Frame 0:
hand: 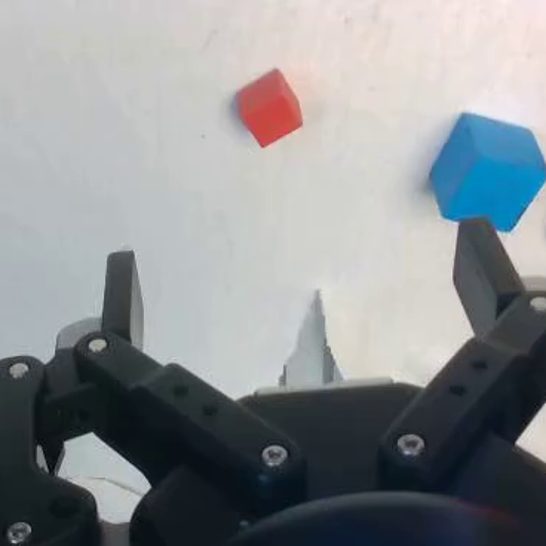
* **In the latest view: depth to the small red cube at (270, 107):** 54.9 centimeters
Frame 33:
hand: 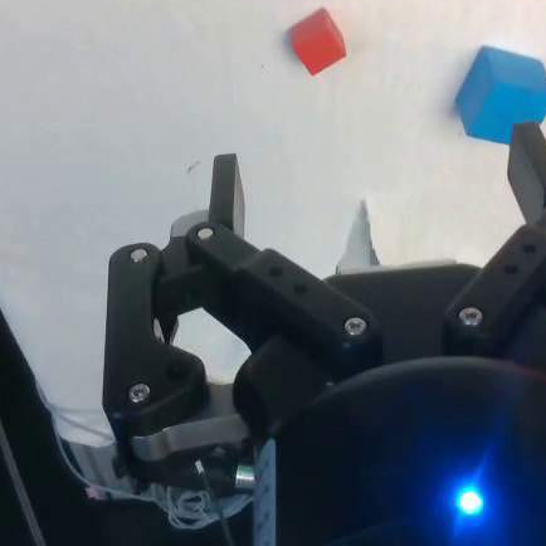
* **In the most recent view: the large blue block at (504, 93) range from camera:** 54.5 centimeters
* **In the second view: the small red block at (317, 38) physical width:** 3.6 centimeters
